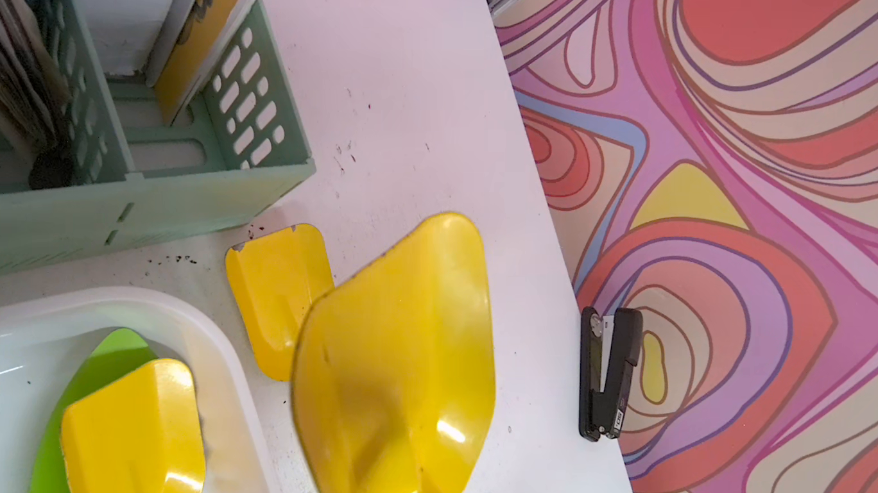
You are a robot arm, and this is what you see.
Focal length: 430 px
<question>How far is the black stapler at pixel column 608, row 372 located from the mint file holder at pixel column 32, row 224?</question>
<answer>Approximately 54.8 cm.</answer>
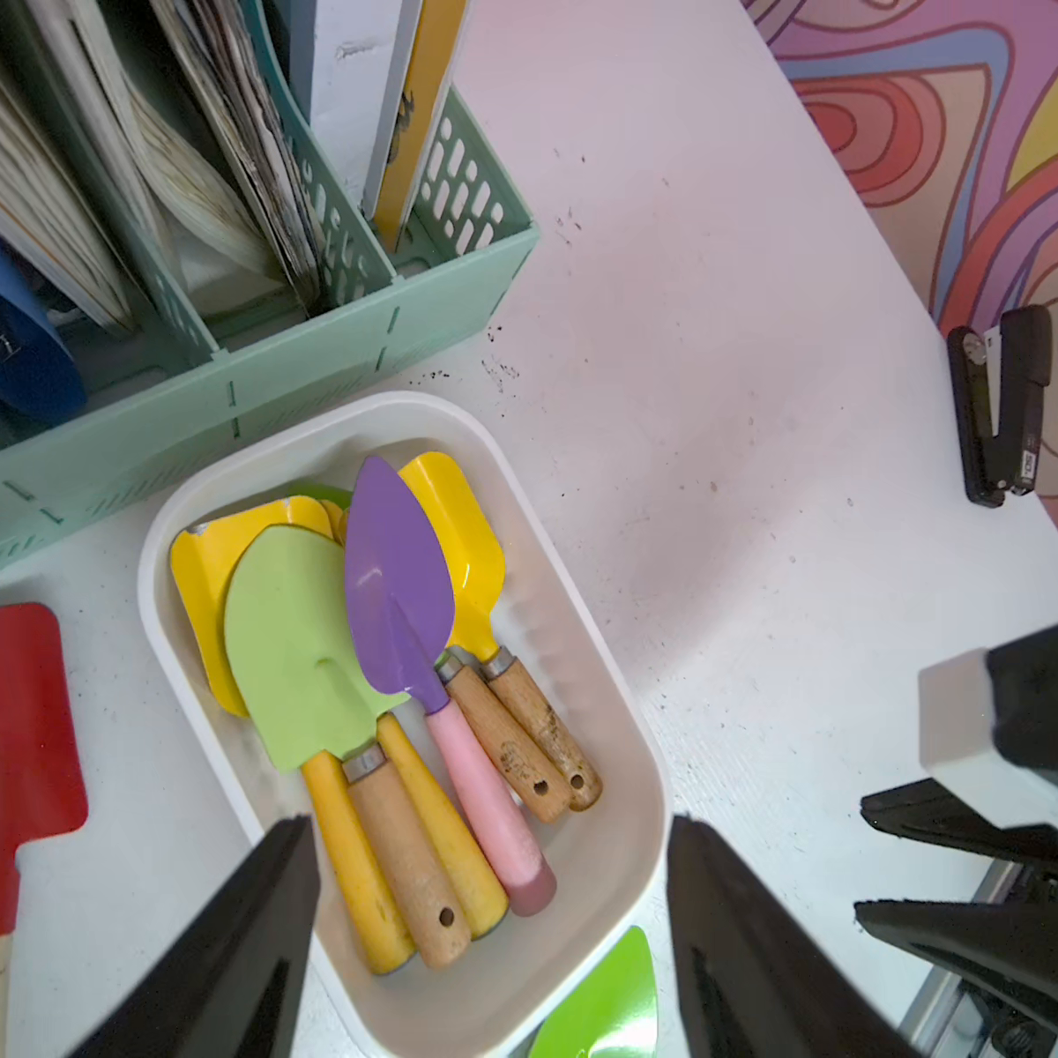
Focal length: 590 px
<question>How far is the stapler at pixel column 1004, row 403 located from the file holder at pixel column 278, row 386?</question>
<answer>Approximately 57.1 cm.</answer>
